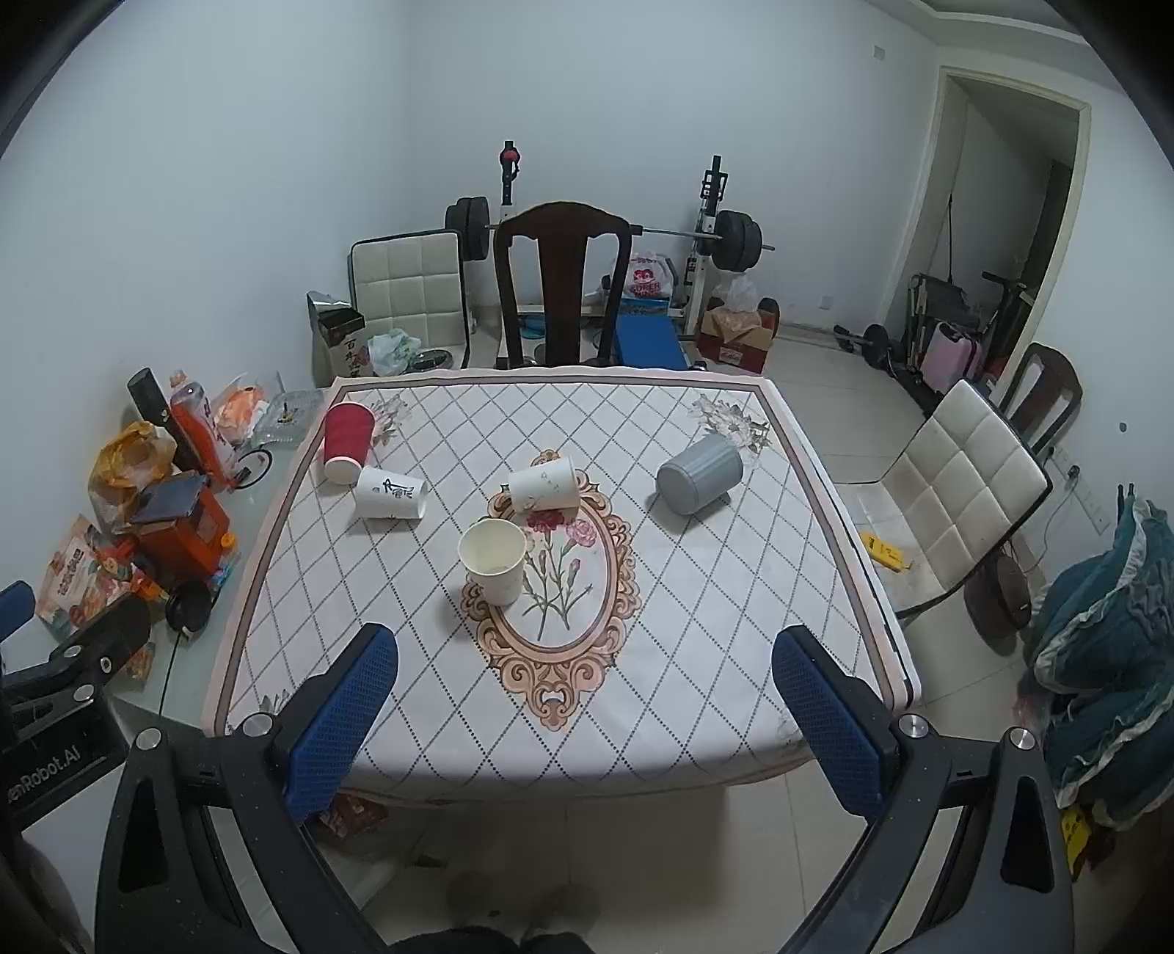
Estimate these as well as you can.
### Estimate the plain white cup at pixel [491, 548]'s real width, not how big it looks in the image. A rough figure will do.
approx. 7 cm

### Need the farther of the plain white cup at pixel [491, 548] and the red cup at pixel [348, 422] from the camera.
the red cup

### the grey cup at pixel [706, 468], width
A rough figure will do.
approx. 8 cm

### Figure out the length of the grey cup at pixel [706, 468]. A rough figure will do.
approx. 13 cm

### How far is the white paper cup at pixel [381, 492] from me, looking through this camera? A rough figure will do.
approx. 56 cm

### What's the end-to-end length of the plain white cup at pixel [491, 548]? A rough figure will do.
approx. 10 cm

